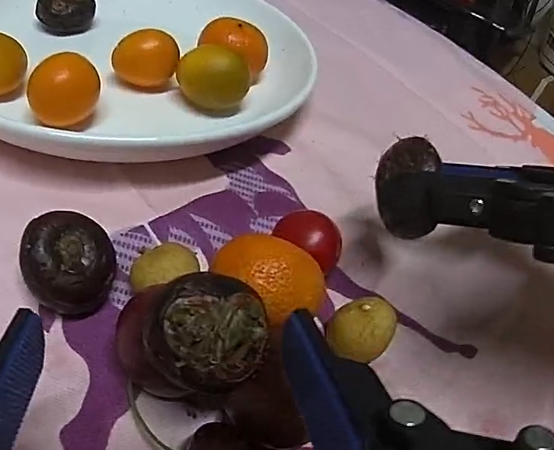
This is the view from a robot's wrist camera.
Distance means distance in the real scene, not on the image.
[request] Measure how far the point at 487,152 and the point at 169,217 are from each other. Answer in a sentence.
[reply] From the point at 487,152 to the point at 169,217 it is 9.7 in.
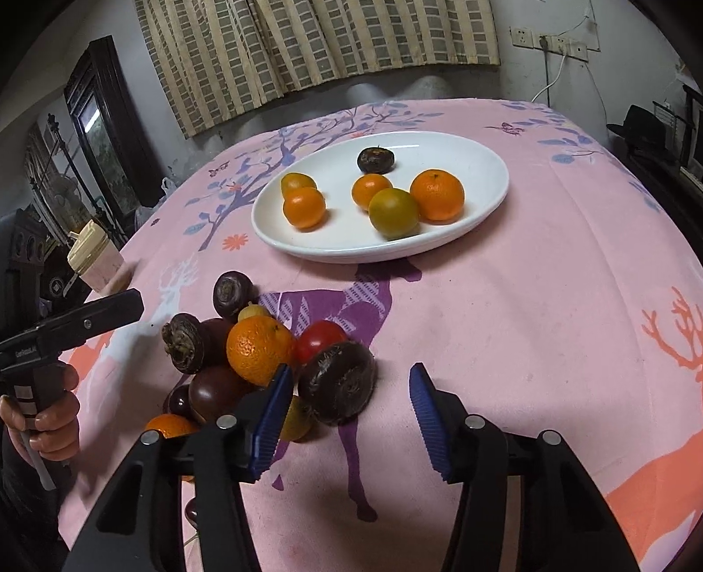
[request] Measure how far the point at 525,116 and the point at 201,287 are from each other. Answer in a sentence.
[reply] From the point at 525,116 to the point at 201,287 it is 24.1 in.
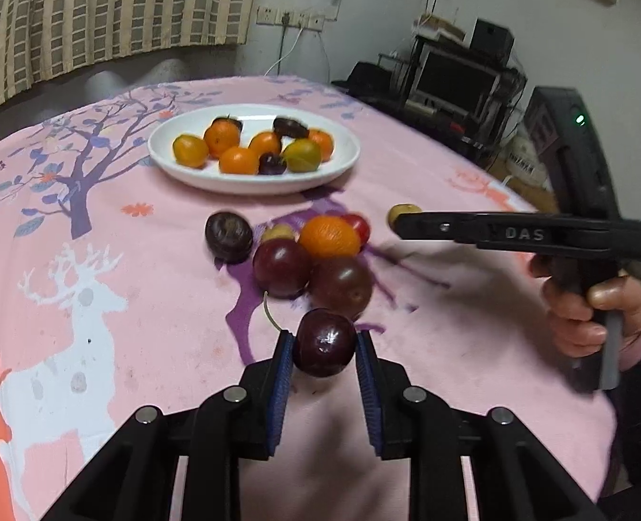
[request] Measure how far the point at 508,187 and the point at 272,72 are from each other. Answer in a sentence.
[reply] From the point at 508,187 to the point at 272,72 it is 44.4 in.
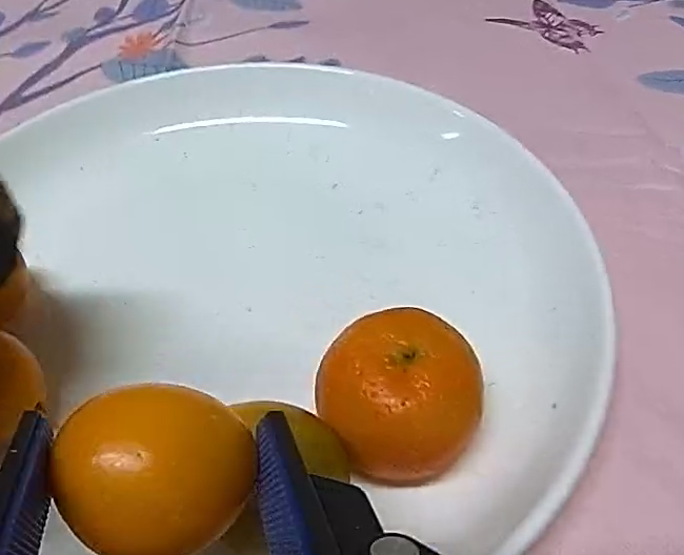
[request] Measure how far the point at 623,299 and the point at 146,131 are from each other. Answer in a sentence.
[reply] From the point at 623,299 to the point at 146,131 it is 8.4 in.
